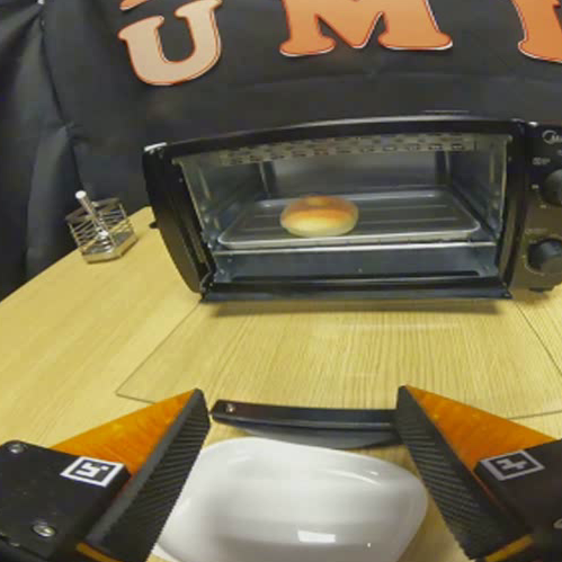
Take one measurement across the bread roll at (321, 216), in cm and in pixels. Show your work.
Physical span ≈ 7.3 cm
Edges: (279, 219), (357, 214)
Span in pixels = sqrt((357 - 279)^2 + (219 - 214)^2) = 78 px
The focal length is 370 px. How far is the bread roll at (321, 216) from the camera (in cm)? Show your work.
Distance from the camera = focal length * physical span / span in pixels = 370 * 7.3 / 78 = 34.6 cm
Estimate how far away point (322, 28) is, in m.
0.58
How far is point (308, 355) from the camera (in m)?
0.28
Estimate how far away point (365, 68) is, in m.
0.61
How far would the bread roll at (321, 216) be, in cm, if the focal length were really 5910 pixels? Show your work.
Distance from the camera = focal length * physical span / span in pixels = 5910 * 7.3 / 78 = 553.1 cm
